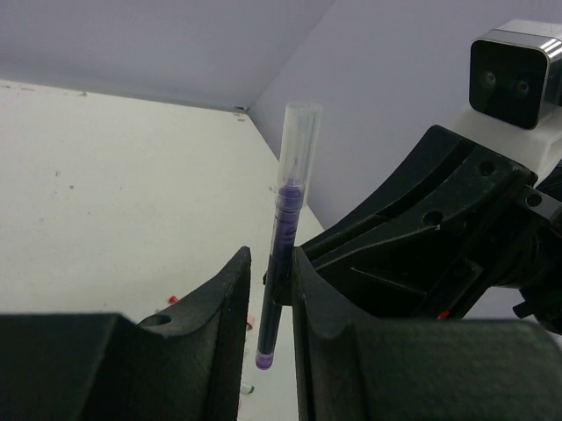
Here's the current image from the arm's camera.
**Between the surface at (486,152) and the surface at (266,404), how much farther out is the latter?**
roughly 12.8 inches

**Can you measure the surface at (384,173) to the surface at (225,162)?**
roughly 14.7 inches

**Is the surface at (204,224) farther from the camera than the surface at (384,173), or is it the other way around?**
the surface at (384,173)

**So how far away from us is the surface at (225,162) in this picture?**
roughly 30.1 inches

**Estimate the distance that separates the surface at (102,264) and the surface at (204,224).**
roughly 7.7 inches

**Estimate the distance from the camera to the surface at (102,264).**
roughly 17.8 inches

